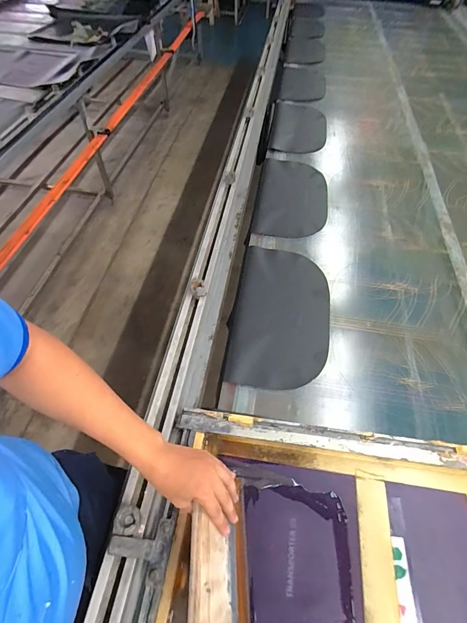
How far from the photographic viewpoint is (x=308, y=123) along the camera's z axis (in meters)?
1.318

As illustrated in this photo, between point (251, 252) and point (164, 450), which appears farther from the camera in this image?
point (251, 252)

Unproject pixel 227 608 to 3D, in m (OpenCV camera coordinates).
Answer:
(-0.008, 0.386, 0.425)

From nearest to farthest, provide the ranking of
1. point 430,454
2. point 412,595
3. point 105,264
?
point 412,595 < point 430,454 < point 105,264

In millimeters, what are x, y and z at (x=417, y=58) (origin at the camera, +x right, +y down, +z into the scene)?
(901, -1234, 1597)

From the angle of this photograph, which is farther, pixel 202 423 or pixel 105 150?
pixel 105 150

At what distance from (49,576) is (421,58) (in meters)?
2.266

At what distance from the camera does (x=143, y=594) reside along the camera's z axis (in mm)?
474

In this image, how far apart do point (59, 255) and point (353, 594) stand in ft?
5.833

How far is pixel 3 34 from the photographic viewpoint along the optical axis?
1716mm

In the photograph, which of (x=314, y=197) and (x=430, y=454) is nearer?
(x=430, y=454)

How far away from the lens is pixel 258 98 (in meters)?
1.455

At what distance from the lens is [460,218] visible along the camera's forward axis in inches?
39.37

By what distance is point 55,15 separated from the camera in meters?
1.913

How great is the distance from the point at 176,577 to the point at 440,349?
2.245 ft

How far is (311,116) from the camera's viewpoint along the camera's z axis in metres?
1.372

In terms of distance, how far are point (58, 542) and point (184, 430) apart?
0.301m

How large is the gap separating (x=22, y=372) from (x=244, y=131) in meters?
1.215

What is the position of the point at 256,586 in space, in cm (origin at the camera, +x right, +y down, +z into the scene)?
(3.5, 41.2, 48.9)

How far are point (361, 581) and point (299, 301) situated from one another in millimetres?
539

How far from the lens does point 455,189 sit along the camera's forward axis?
1080 mm

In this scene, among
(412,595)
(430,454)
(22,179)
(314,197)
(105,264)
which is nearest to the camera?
(412,595)

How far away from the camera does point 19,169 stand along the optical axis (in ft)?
6.986
